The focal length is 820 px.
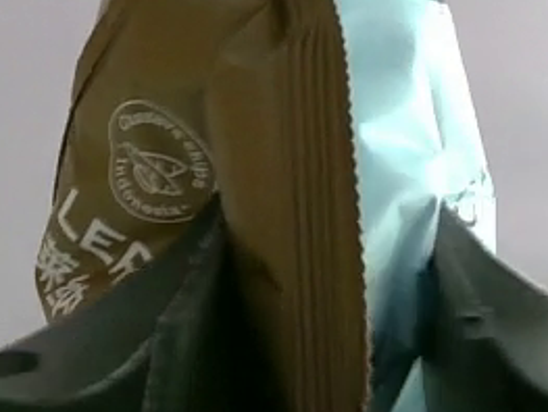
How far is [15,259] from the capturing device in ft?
2.532

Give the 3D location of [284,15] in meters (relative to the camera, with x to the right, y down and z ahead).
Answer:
(0.002, -0.027, 0.115)

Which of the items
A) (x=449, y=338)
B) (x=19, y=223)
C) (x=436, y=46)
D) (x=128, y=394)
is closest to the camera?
(x=128, y=394)

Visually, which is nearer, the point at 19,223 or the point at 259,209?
the point at 259,209

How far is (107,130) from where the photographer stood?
144 millimetres

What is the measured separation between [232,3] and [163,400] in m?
0.064

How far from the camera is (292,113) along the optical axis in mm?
111

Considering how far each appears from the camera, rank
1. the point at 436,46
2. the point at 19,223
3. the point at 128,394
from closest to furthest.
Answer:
the point at 128,394 < the point at 436,46 < the point at 19,223

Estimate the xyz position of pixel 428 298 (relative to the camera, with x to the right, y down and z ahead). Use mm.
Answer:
(24, 14, 124)

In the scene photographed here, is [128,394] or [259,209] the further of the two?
[259,209]

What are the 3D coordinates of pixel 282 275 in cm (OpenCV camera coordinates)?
(0.1, 0.9, 11.5)

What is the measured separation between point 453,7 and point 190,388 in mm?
788

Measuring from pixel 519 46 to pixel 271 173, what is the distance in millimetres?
782

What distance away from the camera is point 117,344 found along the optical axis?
0.277ft

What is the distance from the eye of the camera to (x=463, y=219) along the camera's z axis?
0.136m

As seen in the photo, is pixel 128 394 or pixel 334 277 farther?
pixel 334 277

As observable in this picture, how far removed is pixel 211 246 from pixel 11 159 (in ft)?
2.278

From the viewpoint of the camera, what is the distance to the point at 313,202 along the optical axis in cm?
11.2

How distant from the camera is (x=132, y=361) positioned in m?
0.079

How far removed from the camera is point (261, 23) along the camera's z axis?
11.6 centimetres

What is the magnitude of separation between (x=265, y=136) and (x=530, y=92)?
0.778 meters

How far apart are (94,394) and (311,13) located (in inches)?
2.57

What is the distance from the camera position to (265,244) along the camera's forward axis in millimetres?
116
